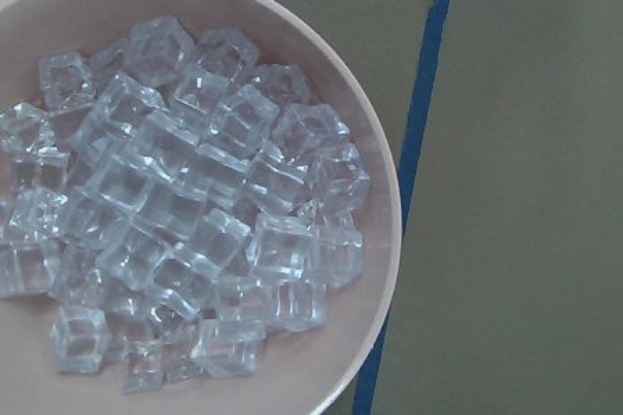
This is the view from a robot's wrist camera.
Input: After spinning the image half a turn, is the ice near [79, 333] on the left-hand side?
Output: No
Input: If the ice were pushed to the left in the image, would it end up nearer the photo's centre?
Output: No
